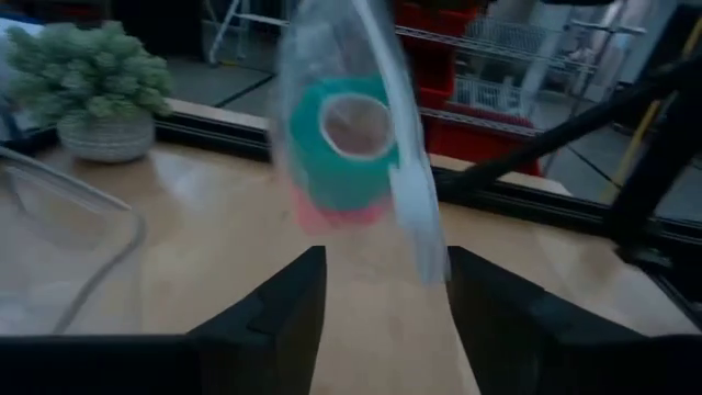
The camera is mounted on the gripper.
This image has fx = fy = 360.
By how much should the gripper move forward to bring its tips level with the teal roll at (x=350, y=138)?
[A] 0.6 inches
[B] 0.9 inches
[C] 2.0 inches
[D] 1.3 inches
D

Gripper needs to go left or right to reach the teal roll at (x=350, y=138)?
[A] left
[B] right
A

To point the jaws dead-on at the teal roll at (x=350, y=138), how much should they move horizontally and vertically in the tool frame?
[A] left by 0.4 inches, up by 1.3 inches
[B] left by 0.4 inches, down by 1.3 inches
A

